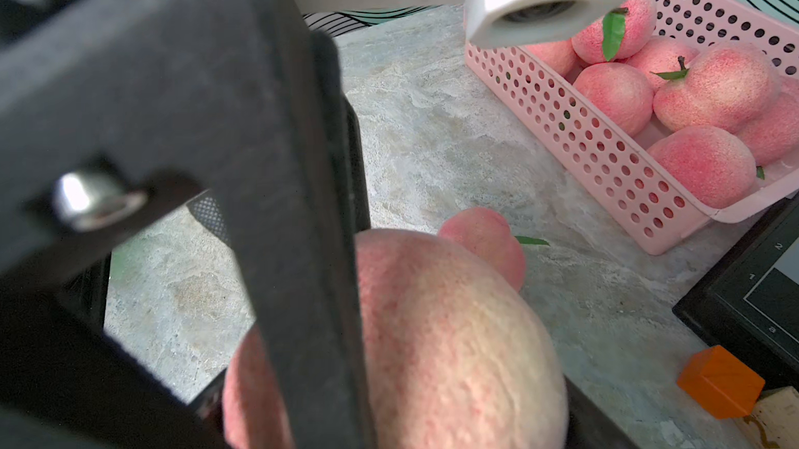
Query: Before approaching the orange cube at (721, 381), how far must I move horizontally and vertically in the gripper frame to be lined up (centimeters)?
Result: To center the orange cube at (721, 381) on the tool axis, the gripper moves 22.5 cm to the right and 12.4 cm down.
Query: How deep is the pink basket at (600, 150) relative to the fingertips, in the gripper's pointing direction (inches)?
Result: It's 9.3 in.
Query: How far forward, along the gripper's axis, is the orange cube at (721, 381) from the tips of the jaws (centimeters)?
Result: 9.2 cm in the pointing direction.
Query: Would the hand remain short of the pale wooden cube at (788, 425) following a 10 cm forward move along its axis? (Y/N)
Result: N
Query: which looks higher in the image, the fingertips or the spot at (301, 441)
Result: In the image, the fingertips appear higher than the spot at (301, 441).
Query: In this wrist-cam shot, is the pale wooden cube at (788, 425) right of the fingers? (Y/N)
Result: Y
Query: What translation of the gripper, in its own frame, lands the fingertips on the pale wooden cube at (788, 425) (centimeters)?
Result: Shift 25.2 cm to the right, 13.3 cm down and 7.0 cm forward.
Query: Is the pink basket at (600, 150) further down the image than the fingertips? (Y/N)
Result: N.
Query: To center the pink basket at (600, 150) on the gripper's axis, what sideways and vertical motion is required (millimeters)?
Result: To line the gripper up with the pink basket at (600, 150) in its own frame, it should move 197 mm to the right and 26 mm down.
